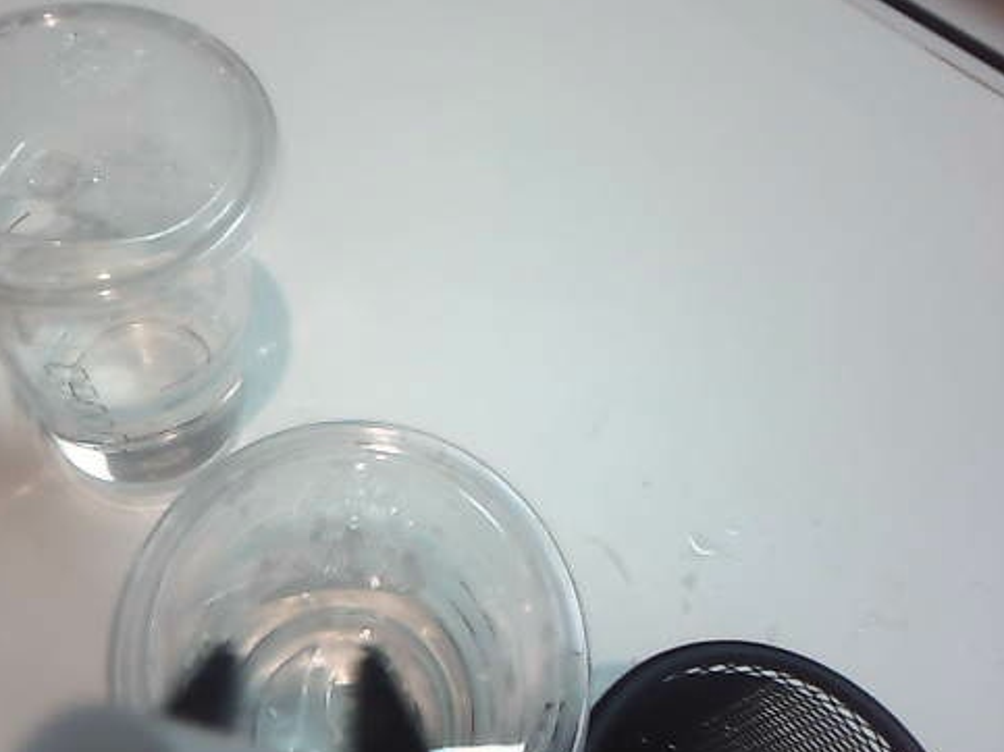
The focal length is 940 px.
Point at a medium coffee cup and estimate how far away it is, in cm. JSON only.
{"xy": [352, 607], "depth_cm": 19.5}
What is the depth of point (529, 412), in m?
0.36
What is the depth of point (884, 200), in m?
0.44
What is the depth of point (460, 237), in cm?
40.6
